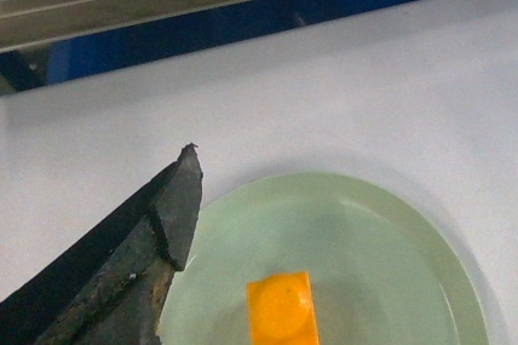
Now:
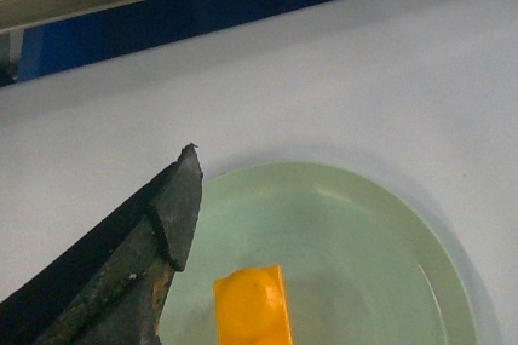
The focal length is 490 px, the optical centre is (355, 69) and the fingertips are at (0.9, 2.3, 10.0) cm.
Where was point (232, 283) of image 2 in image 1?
[267, 287]
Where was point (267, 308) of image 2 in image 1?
[298, 311]
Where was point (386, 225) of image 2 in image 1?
[403, 235]
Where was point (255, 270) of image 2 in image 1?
[288, 275]
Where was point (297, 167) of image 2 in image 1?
[319, 177]
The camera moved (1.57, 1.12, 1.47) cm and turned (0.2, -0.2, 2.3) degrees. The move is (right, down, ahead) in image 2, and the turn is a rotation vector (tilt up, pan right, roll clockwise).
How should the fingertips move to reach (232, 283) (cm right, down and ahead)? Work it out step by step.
In image 1: (267, 287)
Lens distortion: small
Corrected for the turn = (267, 287) rotated by (-0.2, 0.2, -2.3) degrees = (277, 292)
Parallax in x = 277 - 232 = 45 px
Pixels from centre = 277 - 355 = -78 px
Depth = (focal length * move right - pixels from centre * move ahead) / parallax = (490 * 1.57 - (-78) * 1.47) / 45 = (769.3 - (-114.66)) / 45 = 883.96 / 45 = 19.6 cm
Right of the camera = (x - centre x) * depth / focal length = (232 - 355) * 19.6 / 490 = -4.9 cm
Down from the camera = (y - centre y) * depth / focal length = (283 - 69) * 19.6 / 490 = 8.6 cm
Offset = (right, down, depth) - fingertips = (-4.9, 8.6, 19.6) - (0.9, 2.3, 10.0) = (-5.8, 6.3, 9.6) cm
Between the fingers? no
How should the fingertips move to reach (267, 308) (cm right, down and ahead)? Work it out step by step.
In image 1: (298, 311)
Lens distortion: small
Corrected for the turn = (298, 311) rotated by (-0.2, 0.2, -2.3) degrees = (309, 315)
Parallax in x = 309 - 267 = 42 px
Pixels from centre = 309 - 355 = -46 px
Depth = (focal length * move right - pixels from centre * move ahead) / parallax = (490 * 1.57 - (-46) * 1.47) / 42 = (769.3 - (-67.62)) / 42 = 836.92 / 42 = 19.9 cm
Right of the camera = (x - centre x) * depth / focal length = (267 - 355) * 19.9 / 490 = -3.6 cm
Down from the camera = (y - centre y) * depth / focal length = (308 - 69) * 19.9 / 490 = 9.7 cm
Offset = (right, down, depth) - fingertips = (-3.6, 9.7, 19.9) - (0.9, 2.3, 10.0) = (-4.5, 7.4, 9.9) cm
Between the fingers? no
